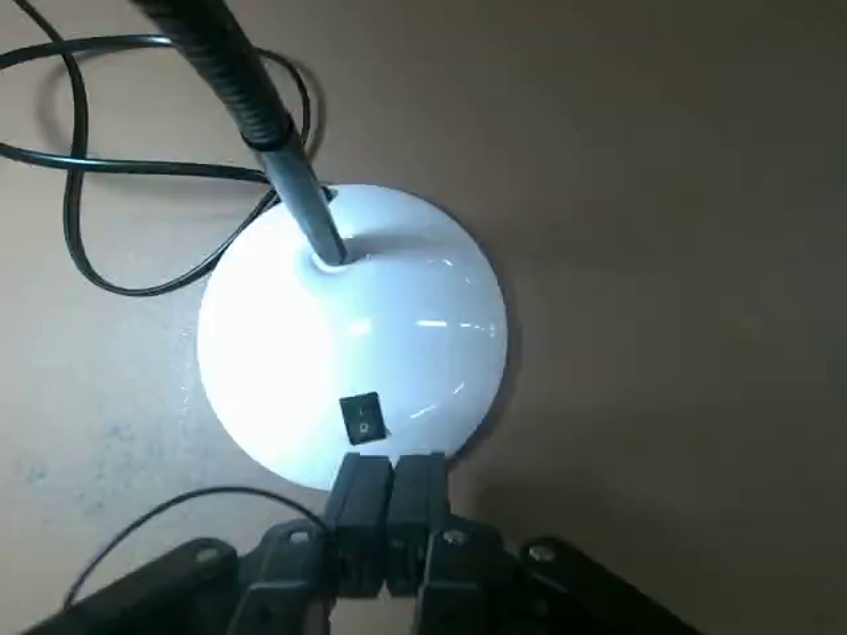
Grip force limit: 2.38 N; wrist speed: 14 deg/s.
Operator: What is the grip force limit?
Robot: The grip force limit is 2.38 N.
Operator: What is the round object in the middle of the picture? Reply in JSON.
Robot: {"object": "white lamp base"}
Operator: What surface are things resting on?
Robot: They are resting on a plain, brownish flat surface.
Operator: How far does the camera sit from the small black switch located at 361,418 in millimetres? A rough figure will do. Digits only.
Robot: 211
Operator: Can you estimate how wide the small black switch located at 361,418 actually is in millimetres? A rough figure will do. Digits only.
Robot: 16
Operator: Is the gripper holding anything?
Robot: No, the gripper's fingers are closed together with nothing visible between them.
